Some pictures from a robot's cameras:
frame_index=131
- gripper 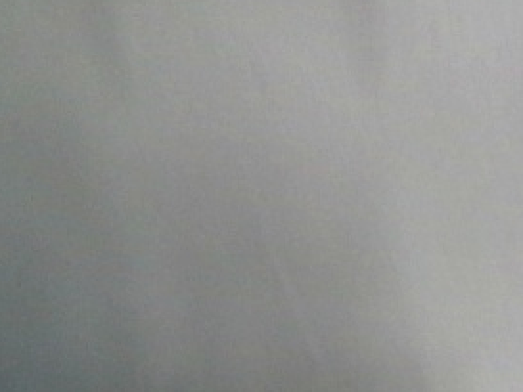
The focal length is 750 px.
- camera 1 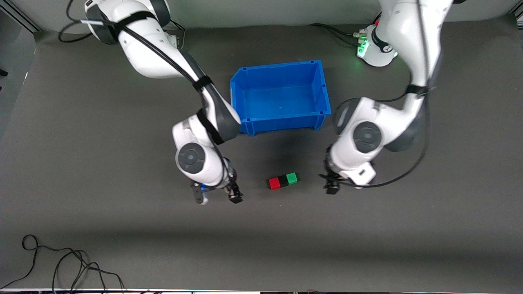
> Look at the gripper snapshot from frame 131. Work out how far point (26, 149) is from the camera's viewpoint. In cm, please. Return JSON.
{"value_cm": 30.5}
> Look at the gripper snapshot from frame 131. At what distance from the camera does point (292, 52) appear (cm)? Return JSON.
{"value_cm": 28.0}
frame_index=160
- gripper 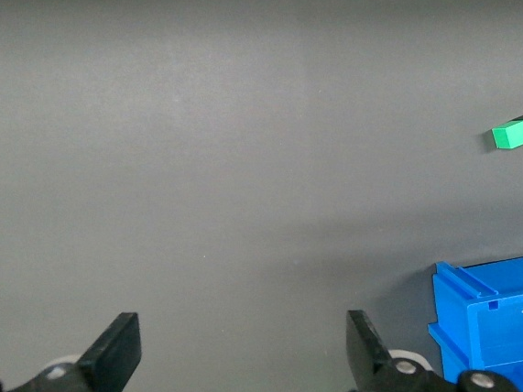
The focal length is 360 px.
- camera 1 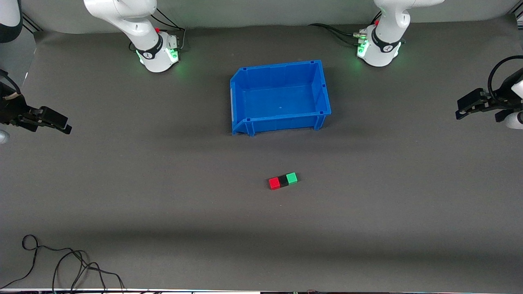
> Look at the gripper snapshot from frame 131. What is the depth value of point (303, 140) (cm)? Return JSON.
{"value_cm": 28.5}
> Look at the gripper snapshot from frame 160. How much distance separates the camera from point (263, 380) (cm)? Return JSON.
{"value_cm": 64.6}
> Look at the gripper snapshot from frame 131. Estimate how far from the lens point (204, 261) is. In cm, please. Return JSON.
{"value_cm": 30.1}
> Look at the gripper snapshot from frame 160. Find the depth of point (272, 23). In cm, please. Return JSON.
{"value_cm": 55.2}
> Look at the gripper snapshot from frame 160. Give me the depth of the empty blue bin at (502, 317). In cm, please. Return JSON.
{"value_cm": 62.5}
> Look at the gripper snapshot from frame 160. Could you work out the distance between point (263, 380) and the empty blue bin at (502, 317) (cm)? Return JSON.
{"value_cm": 44.7}
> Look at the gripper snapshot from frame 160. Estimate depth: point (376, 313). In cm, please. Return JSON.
{"value_cm": 62.6}
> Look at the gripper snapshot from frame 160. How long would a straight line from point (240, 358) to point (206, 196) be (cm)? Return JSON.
{"value_cm": 30.2}
